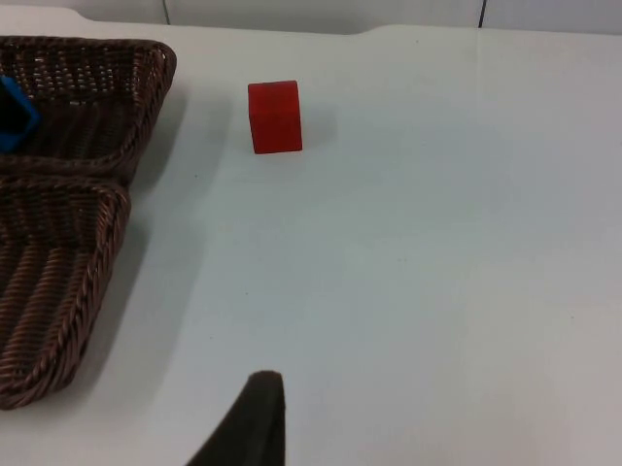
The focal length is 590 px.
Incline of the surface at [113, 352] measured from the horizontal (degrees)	0°
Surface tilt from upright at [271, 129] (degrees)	3°
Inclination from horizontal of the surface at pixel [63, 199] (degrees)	71°
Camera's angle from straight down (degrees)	42°
